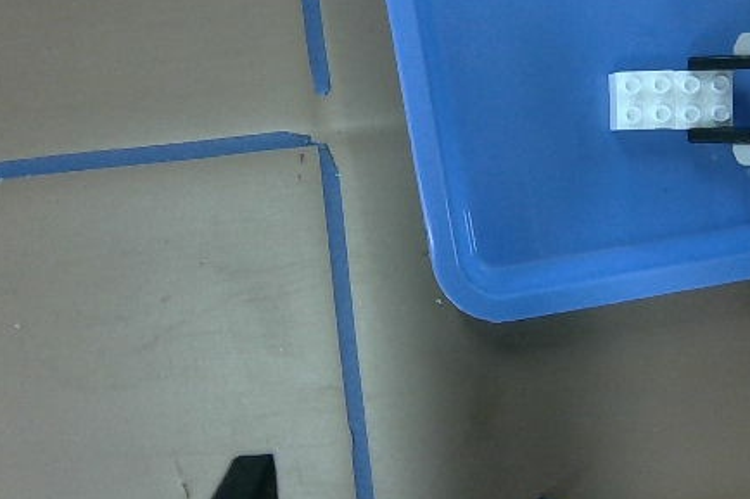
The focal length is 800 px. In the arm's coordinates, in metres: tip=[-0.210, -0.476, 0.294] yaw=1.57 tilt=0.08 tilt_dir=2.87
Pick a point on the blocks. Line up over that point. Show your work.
Blocks: at (661, 101)
Spot straight below the gripper: (476, 258)
Offset right in the picture ≈ 0.102 m
Offset up in the picture ≈ 0.087 m
Picture right, in the arm's axes = (cos(yaw), sin(yaw)) = (cos(1.57), sin(1.57)) = (0.001, 1.000)
Picture up, in the arm's axes = (-sin(yaw), cos(yaw)) = (-1.000, 0.001)
Move = offset right × picture right + offset up × picture up = 0.102 × (0.001, 1.000) + 0.087 × (-1.000, 0.001) = (-0.087, 0.102) m
Target = tip + move = (-0.210, -0.476) + (-0.087, 0.102) = (-0.297, -0.374) m
Length of the move = √((-0.087)² + 0.102²) = 0.134 m
Lined up before moving (within 0.02 m)? 0.134 ≥ 0.02, so no
